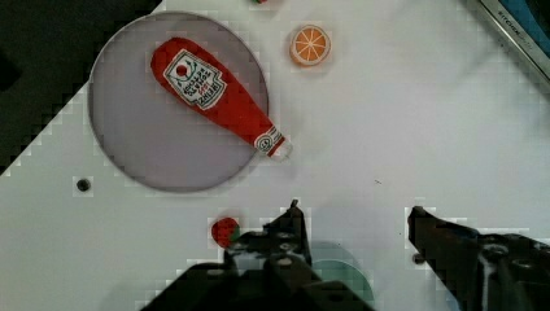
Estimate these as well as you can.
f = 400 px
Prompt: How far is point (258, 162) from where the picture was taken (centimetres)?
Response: 56.7cm.

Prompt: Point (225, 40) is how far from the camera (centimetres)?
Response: 55.4cm.

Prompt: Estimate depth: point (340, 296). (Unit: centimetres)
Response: 8.6cm.

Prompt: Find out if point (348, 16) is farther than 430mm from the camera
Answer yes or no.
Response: Yes.

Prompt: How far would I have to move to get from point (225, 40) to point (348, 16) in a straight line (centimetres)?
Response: 18.0cm.

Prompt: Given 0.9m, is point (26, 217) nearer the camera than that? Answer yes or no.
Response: Yes.

